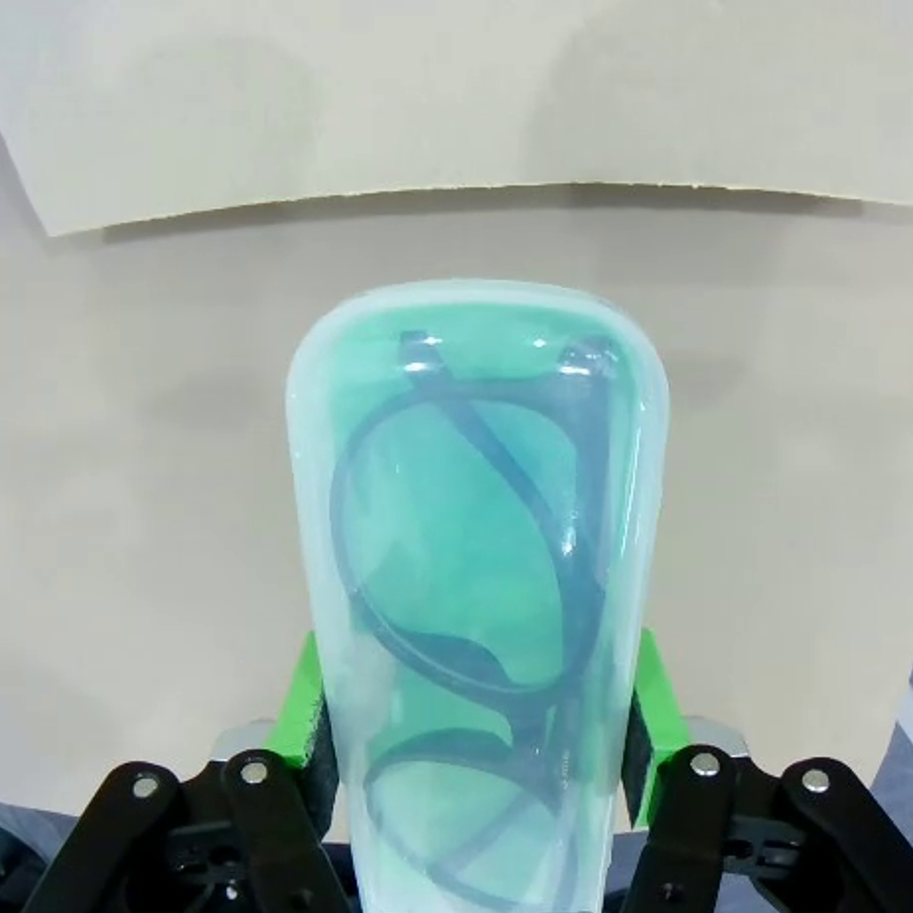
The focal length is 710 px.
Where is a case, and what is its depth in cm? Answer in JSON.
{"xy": [470, 454], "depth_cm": 10.7}
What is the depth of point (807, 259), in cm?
26.2
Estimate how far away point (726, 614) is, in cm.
32.1
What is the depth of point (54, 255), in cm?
24.4
